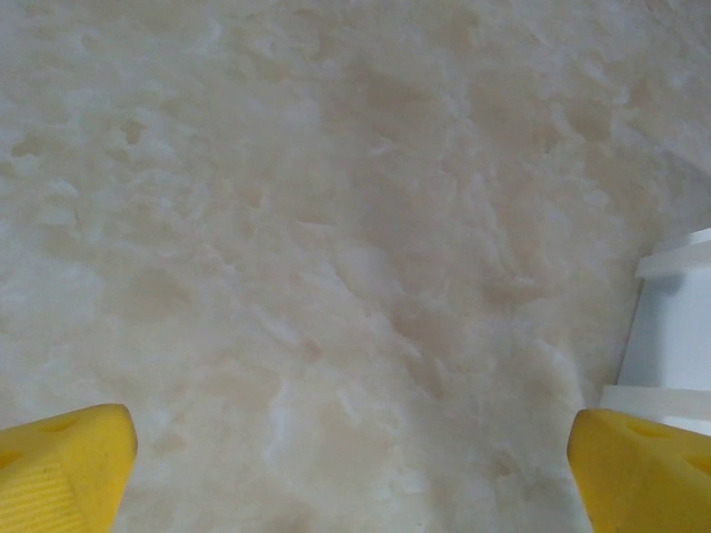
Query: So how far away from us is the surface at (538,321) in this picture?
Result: 10.3 inches.
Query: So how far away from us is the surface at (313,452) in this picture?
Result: 8.5 inches.
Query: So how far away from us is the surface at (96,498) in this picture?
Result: 3.2 inches.
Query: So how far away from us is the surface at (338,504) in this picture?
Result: 8.4 inches.
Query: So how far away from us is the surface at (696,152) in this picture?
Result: 12.8 inches.
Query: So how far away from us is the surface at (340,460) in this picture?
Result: 8.5 inches.
